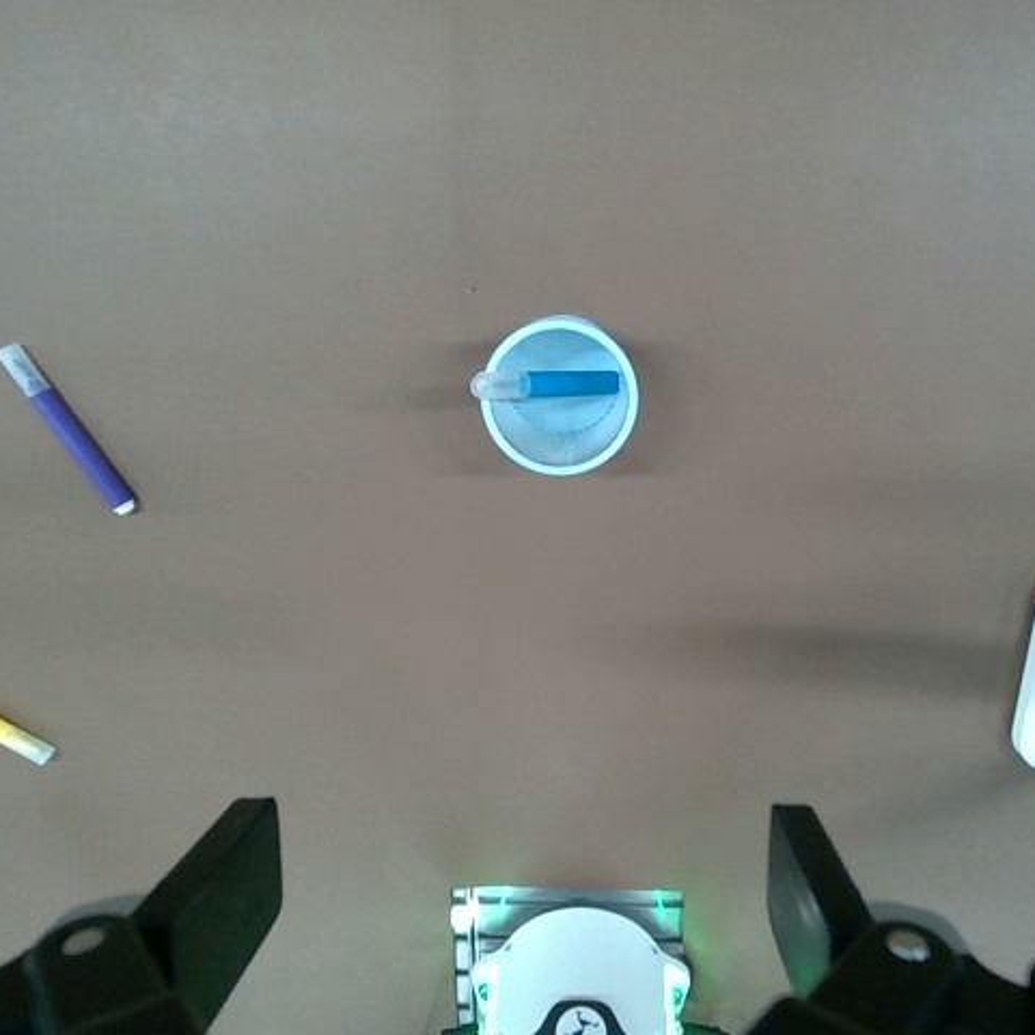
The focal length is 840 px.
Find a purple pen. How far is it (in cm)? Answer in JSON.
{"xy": [48, 399], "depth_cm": 56.8}
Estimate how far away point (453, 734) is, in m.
0.66
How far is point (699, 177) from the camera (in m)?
0.53
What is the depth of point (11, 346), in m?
0.56
